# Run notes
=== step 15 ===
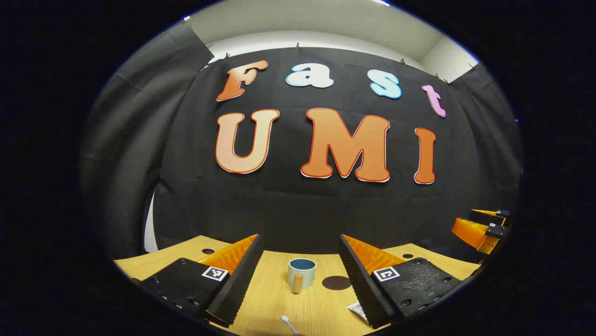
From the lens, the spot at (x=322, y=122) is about 0.556 m away.
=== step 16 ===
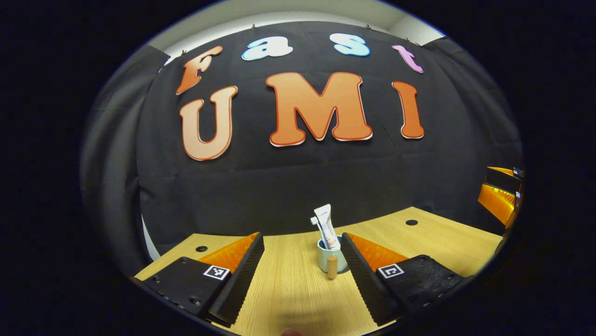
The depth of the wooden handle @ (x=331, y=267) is 0.299 m.
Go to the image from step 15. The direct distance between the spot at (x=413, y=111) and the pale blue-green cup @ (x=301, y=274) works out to 0.893 m.
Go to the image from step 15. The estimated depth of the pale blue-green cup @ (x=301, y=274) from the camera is 0.317 m.
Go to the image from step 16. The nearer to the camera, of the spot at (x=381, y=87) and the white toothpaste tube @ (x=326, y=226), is the white toothpaste tube @ (x=326, y=226).
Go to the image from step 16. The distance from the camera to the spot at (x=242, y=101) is 0.489 m.
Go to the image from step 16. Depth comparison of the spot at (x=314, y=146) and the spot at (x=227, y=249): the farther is the spot at (x=314, y=146).
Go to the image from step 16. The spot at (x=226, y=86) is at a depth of 0.473 m.
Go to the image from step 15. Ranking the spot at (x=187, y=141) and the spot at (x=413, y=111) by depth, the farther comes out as the spot at (x=187, y=141).
